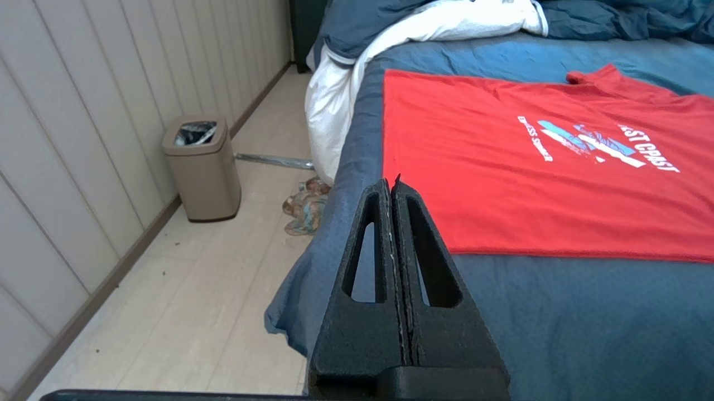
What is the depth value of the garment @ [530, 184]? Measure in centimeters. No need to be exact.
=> Approximately 43 cm.
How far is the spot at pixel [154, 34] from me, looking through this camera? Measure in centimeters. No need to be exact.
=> Approximately 110 cm.
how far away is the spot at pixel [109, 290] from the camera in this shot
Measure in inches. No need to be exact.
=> Approximately 41 in.
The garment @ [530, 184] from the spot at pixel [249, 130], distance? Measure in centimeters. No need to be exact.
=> Approximately 151 cm.
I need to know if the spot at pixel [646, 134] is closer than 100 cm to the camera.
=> Yes.
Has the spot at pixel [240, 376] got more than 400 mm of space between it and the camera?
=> Yes.
